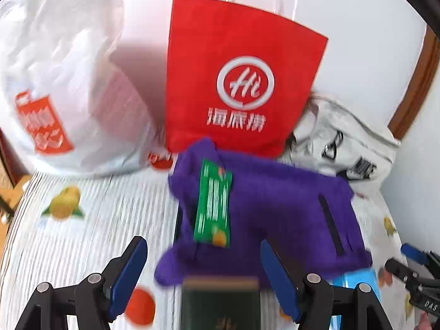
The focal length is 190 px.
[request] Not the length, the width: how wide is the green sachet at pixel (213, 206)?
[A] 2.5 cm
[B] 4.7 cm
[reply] [B] 4.7 cm
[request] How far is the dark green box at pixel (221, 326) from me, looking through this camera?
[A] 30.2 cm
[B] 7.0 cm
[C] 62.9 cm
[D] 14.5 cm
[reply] [D] 14.5 cm
